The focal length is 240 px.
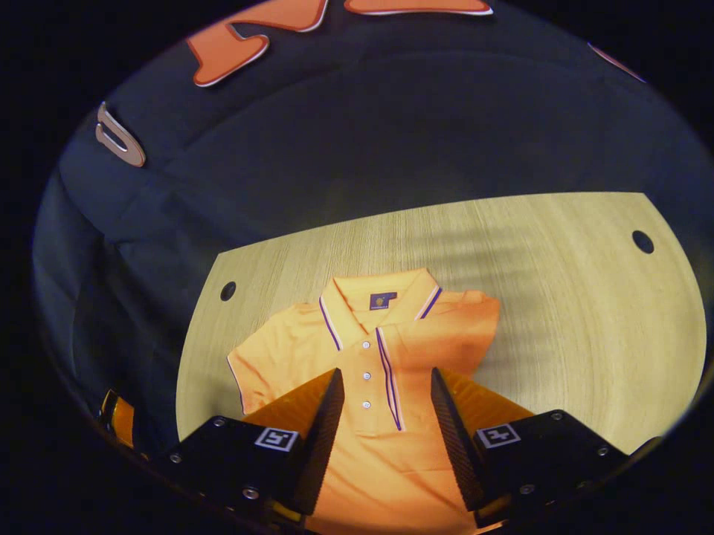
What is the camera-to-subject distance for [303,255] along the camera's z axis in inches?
16.40

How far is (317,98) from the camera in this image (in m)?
0.211

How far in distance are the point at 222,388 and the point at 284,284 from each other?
0.235 metres

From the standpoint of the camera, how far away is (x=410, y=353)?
9.21 inches

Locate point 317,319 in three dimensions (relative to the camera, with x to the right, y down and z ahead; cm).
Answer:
(-5.4, 7.8, 30.8)

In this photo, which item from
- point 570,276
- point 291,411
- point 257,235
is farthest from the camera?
point 257,235

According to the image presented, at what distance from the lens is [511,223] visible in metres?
0.302

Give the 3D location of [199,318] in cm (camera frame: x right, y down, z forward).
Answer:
(-35.7, 12.4, 43.7)

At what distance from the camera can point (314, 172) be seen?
32.9 centimetres

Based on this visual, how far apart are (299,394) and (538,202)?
442mm

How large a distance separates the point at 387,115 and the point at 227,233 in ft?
1.503

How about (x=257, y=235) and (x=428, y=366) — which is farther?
(x=257, y=235)

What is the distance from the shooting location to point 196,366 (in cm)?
35.4

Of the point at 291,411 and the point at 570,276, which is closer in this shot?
the point at 291,411

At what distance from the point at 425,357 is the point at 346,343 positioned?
0.095 m

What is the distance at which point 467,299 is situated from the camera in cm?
24.9

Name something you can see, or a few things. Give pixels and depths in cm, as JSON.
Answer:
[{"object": "light wooden table", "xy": [572, 298], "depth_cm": 19.8}]

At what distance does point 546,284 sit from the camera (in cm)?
22.5
